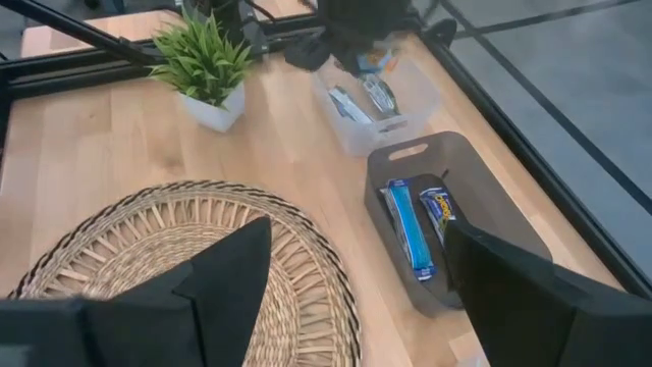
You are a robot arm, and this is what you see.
How far do I shift left or right to line up with the grey bin at (449, 159)?
[A] 159 millimeters to the right
[B] 159 millimeters to the left

[A] 159 millimeters to the right

Exercise: find the lateral displacement from the fingertips to the white pot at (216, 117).
[A] 163 millimeters to the right
[B] 163 millimeters to the left

[B] 163 millimeters to the left

Is the gripper going to be short of the white pot even after moving 800 millimeters in the direction it points?
[A] Yes
[B] No

[B] No

How far is it, along the gripper's heading, from the fingertips to the grey bin at (449, 159)?
[A] 603 millimeters
[B] 1960 millimeters
[C] 334 millimeters
[D] 1087 millimeters

[C] 334 millimeters

